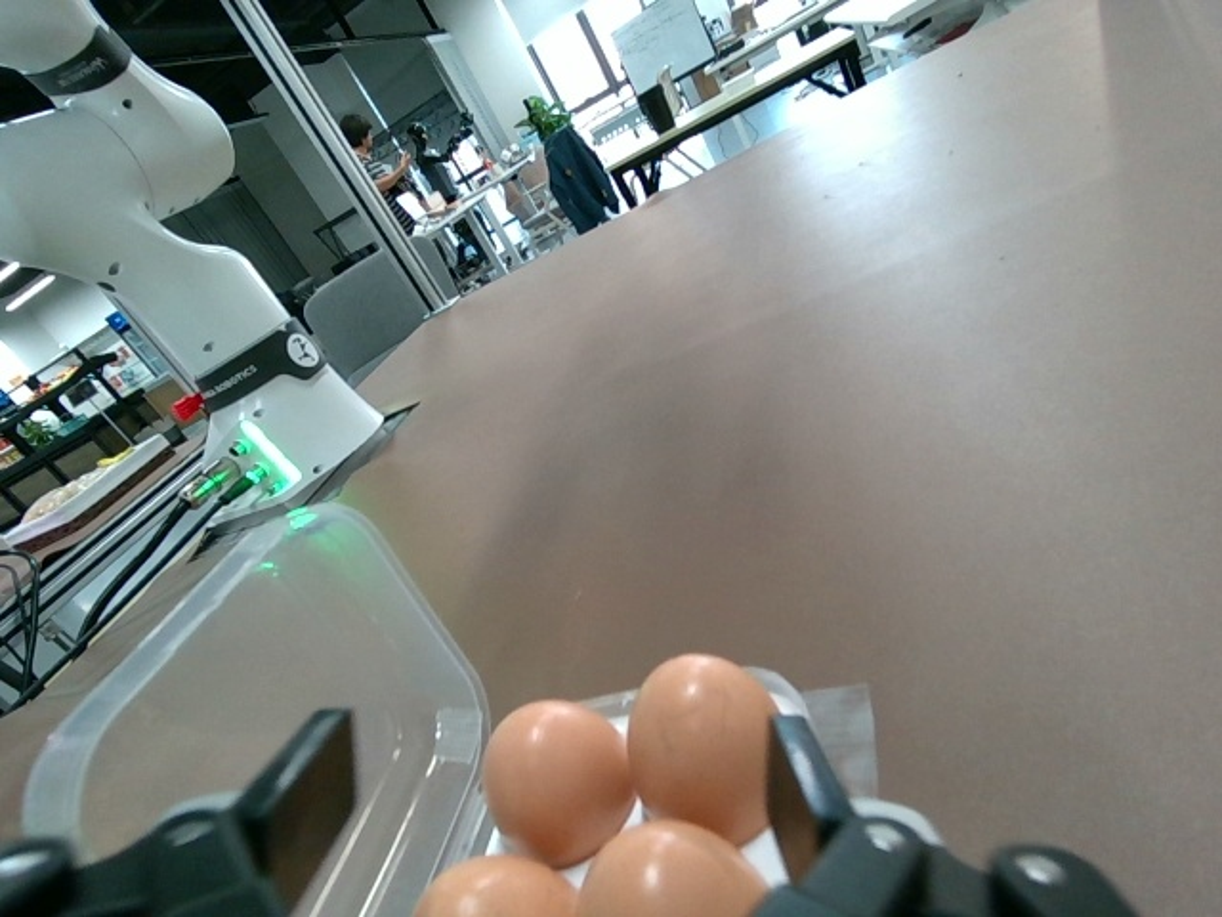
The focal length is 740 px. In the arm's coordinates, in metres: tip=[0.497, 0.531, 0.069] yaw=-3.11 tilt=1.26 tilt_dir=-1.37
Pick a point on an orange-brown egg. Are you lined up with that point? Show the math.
Orange-brown egg: at (558, 788)
Going straight down, the gripper lands at: (641, 823)
Error right in the image ~ -0.018 m
Error up in the image ~ 0.011 m
Image right, in the arm's axes = (cos(yaw), sin(yaw)) = (cos(-3.11), sin(-3.11)) = (-1.000, -0.032)
Image up, in the arm's axes = (-sin(yaw), cos(yaw)) = (0.032, -1.000)
Move = error right * image right + error up * image up = -0.018 * (-1.000, -0.032) + 0.011 * (0.032, -1.000) = (0.018, -0.010) m
Goal = tip + move = (0.497, 0.531) + (0.018, -0.010) = (0.515, 0.521) m
Length of the move = sqrt(0.018**2 + (-0.010)**2) = 0.021 m
Lined up (within 0.02 m)? 0.021 >= 0.02, so no
